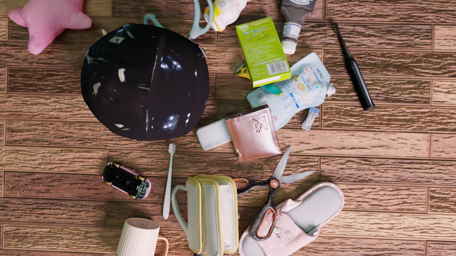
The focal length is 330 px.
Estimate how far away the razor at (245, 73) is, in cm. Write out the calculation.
Edge pixels: (241, 62), (281, 95)
True size across the view ≈ 11.6 cm
Size in the image = √((281 − 241)² + (95 − 62)²) = 52 px
Depth = focal length × true size / size in the image = 330 × 11.6 / 52 = 73.6 cm
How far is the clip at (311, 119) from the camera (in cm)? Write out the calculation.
Edge pixels: (315, 107), (304, 129)
True size across the view ≈ 5.8 cm
Size in the image = √((315 − 304)² + (129 − 107)²) = 25 px
Depth = focal length × true size / size in the image = 330 × 5.8 / 25 = 76.6 cm
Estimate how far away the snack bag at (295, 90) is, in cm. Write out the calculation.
Edge pixels: (252, 107), (321, 62)
True size across the view ≈ 18.9 cm
Size in the image = √((321 − 252)² + (107 − 62)²) = 82 px
Depth = focal length × true size / size in the image = 330 × 18.9 / 82 = 76.1 cm
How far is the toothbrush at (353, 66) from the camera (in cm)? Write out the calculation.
Edge pixels: (333, 23), (370, 109)
True size across the view ≈ 21.4 cm
Size in the image = √((370 − 333)² + (109 − 23)²) = 94 px
Depth = focal length × true size / size in the image = 330 × 21.4 / 94 = 75.1 cm
